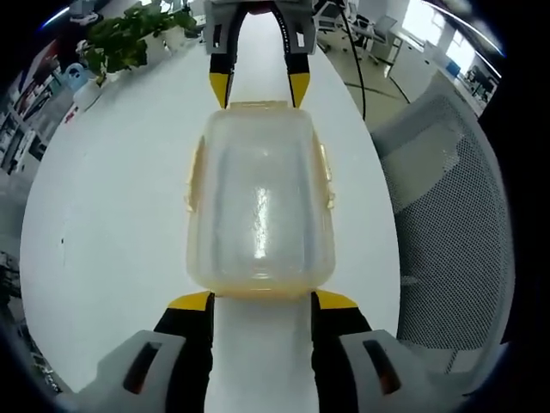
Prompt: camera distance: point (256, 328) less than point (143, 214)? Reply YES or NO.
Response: YES

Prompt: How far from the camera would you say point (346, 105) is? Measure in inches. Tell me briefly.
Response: About 11.4 inches from the camera.

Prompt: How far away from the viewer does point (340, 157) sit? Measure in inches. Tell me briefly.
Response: Maybe 9.6 inches.

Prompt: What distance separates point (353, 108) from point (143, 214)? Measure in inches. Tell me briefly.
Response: Around 15.8 inches.

